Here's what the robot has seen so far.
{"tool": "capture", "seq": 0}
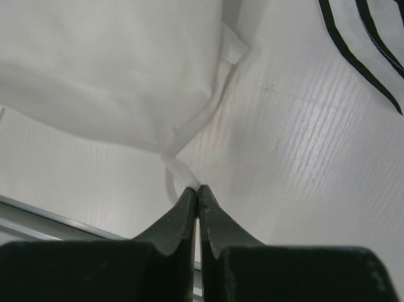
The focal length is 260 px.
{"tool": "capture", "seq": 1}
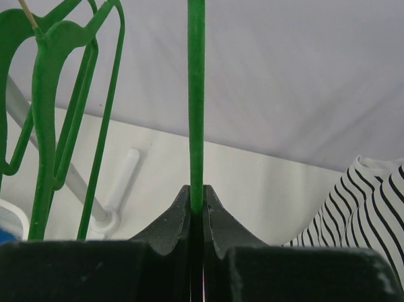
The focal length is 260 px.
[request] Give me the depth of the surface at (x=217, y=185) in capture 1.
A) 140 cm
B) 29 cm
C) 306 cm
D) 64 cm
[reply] D) 64 cm
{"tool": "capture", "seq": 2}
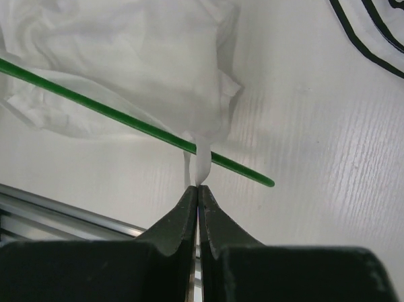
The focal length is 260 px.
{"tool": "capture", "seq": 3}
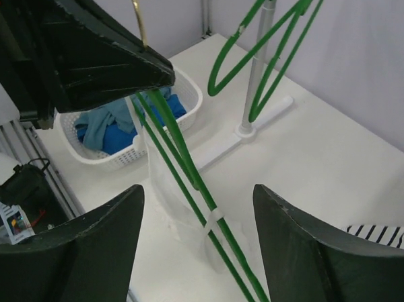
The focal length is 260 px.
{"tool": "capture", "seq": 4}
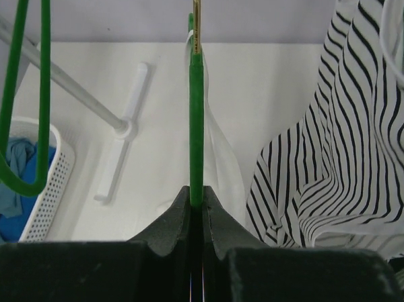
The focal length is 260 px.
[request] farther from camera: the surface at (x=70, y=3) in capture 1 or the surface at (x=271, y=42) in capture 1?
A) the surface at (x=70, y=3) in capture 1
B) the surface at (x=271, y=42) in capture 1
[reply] B) the surface at (x=271, y=42) in capture 1
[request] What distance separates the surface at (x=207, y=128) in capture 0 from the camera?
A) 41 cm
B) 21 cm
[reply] B) 21 cm
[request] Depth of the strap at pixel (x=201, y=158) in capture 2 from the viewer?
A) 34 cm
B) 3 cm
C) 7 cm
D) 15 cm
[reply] D) 15 cm
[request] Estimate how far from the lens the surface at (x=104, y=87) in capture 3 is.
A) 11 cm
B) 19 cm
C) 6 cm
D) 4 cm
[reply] B) 19 cm
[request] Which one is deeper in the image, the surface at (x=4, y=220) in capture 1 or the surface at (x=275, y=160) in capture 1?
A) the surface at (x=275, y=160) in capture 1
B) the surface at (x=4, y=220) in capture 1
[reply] A) the surface at (x=275, y=160) in capture 1
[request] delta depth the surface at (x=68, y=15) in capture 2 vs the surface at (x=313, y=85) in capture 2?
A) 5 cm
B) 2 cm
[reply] A) 5 cm
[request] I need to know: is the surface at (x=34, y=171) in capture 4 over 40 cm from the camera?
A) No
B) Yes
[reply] B) Yes
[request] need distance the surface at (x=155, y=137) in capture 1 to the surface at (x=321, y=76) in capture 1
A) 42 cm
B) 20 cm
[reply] A) 42 cm
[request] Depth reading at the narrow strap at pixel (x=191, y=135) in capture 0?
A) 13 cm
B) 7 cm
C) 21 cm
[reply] C) 21 cm
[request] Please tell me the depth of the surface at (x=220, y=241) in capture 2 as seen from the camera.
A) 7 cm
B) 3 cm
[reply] A) 7 cm
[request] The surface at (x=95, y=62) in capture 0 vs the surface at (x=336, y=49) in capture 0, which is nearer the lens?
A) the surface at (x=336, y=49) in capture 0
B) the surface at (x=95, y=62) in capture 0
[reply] A) the surface at (x=336, y=49) in capture 0
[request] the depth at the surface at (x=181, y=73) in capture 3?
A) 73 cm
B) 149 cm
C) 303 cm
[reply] A) 73 cm
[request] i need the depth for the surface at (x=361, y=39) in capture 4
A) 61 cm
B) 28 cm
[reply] B) 28 cm
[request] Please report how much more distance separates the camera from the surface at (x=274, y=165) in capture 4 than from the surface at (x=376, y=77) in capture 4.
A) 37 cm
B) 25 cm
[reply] B) 25 cm
